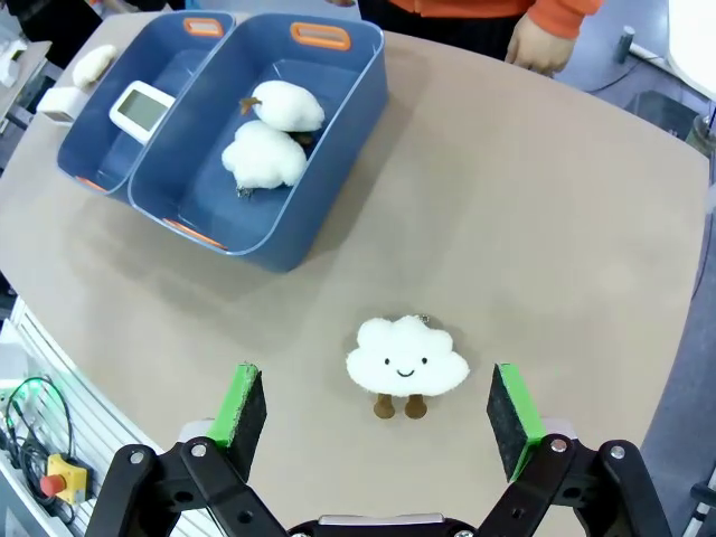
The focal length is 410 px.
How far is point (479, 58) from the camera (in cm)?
43.9
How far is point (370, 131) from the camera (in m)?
0.438
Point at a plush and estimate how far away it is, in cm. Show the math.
Pixel: (405, 356)
Edge pixels: (364, 389), (448, 332)
Size in the image = √((448 − 364)² + (389 − 332)²) = 102 px
Real size ≈ 8.7 cm
Distance from the camera = focal length × real size / size in the image = 410 × 8.7 / 102 = 35.0 cm
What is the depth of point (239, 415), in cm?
10.9
